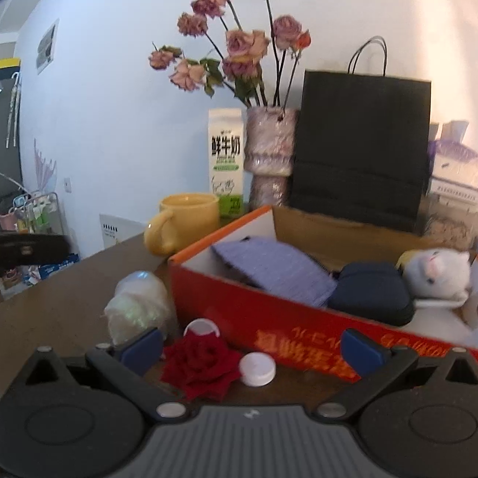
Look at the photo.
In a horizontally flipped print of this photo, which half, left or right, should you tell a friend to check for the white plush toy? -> left
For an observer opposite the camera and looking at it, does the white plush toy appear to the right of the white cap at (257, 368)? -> no
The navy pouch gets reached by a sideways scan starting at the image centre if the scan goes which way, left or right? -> right
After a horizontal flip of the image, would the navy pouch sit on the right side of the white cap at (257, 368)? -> no
